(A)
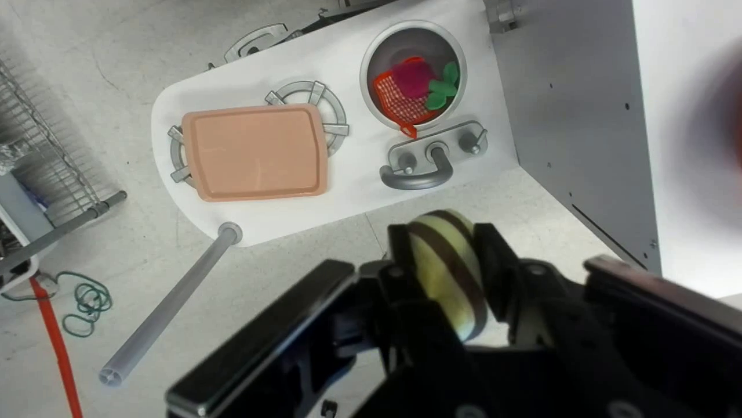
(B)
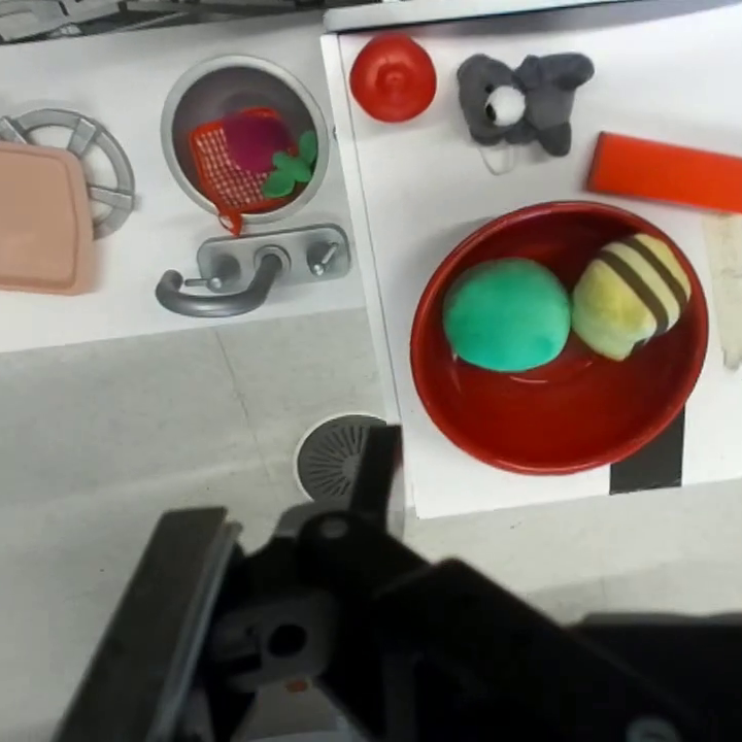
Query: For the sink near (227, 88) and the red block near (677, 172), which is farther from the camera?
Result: the sink
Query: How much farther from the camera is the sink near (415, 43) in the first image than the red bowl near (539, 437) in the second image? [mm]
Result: 209 mm
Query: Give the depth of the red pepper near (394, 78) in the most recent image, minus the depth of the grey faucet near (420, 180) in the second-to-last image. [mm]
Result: -218 mm
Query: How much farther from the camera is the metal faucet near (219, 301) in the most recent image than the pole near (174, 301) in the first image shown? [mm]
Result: 100 mm
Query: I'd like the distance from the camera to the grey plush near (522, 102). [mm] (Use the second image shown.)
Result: about 358 mm
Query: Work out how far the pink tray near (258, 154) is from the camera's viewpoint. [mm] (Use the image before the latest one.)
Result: about 686 mm
